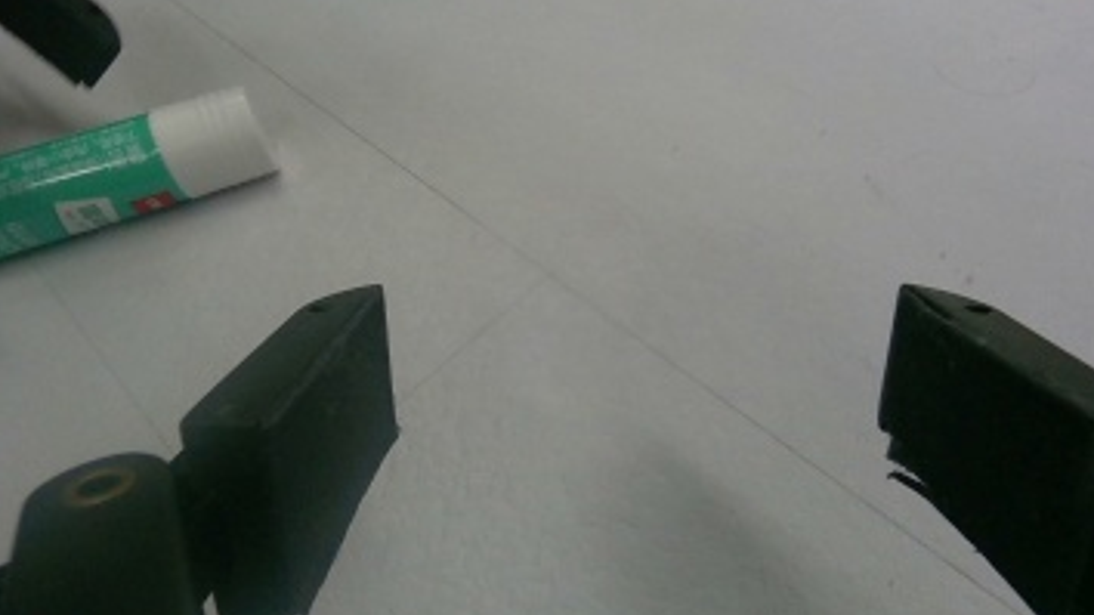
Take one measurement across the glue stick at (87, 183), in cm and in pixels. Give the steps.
Physical size ~ 2.4 cm
Opposite edges: (74, 138), (101, 227)
Size in pixels = sqrt((101 - 74)**2 + (227 - 138)**2) = 93 px
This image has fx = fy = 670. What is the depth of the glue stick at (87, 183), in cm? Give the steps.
Distance = focal length * physical size / size in pixels = 670 * 2.4 / 93 = 17.3 cm
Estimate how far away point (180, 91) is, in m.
0.230
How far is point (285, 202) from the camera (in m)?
0.196
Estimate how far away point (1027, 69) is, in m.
0.224
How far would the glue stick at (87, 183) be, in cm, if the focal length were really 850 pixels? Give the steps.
Distance = focal length * physical size / size in pixels = 850 * 2.4 / 93 = 21.9 cm
